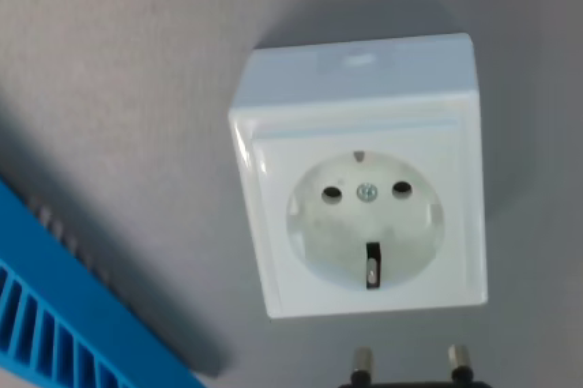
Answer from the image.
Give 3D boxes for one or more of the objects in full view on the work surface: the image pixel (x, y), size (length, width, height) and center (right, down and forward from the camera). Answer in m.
- white power socket: [360, 162], [0.061, 0.059, 0.052], [0.021, -0.007, 0.226] m

